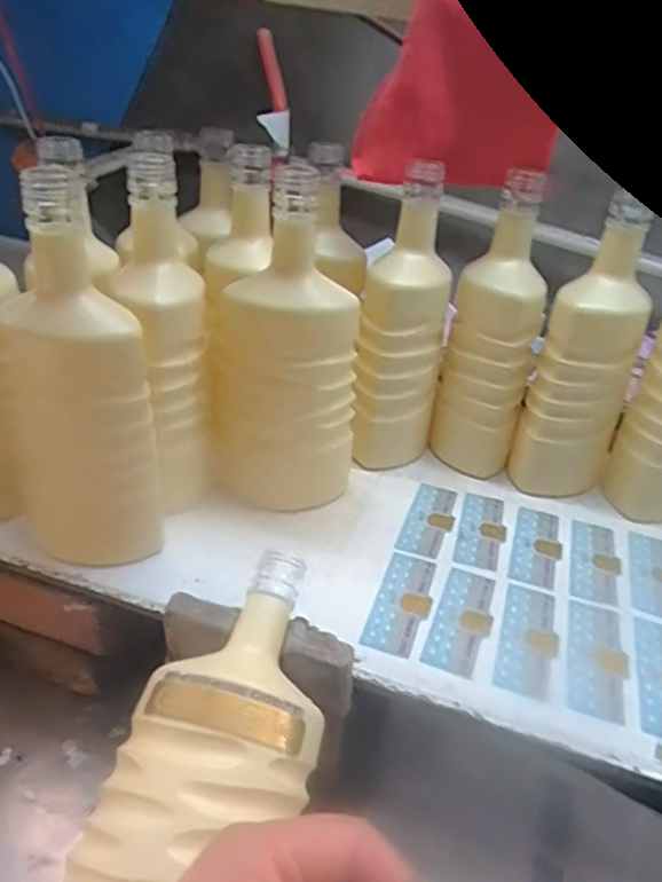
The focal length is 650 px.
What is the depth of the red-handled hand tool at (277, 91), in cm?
83.2
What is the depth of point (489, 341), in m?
0.53
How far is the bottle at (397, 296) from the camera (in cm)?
56.0
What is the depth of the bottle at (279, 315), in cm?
49.7
